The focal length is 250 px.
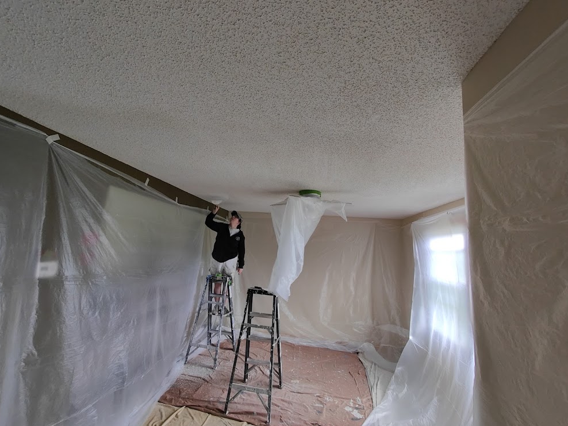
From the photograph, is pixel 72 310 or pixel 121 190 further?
pixel 121 190

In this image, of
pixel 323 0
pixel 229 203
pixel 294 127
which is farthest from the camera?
pixel 229 203

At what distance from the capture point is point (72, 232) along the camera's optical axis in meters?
1.27

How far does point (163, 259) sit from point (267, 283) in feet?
6.22

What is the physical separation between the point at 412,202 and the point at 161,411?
9.24ft

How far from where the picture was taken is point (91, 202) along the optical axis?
4.49 ft

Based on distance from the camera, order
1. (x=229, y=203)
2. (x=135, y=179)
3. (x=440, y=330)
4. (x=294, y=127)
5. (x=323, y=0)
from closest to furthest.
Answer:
(x=323, y=0)
(x=294, y=127)
(x=135, y=179)
(x=440, y=330)
(x=229, y=203)

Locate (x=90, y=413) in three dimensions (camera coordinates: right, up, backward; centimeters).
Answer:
(-107, -110, -139)

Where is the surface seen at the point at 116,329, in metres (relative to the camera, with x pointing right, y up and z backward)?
(-1.04, -0.72, -1.56)

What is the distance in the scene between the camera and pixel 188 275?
2.60 meters

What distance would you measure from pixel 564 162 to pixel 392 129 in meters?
0.73

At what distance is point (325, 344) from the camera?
3510 millimetres

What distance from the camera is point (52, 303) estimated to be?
1.17 m

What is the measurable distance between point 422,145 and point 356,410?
2203 mm

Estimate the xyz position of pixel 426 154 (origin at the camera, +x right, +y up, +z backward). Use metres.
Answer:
(0.77, 0.32, -1.38)

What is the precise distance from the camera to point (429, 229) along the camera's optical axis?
249 cm

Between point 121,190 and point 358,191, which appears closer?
point 121,190

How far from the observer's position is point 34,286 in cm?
109

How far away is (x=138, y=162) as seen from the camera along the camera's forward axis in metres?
1.76

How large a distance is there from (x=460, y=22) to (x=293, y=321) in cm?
368

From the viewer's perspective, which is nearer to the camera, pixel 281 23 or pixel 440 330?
pixel 281 23

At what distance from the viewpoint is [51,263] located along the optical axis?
116 centimetres

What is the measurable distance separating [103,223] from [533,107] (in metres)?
1.84
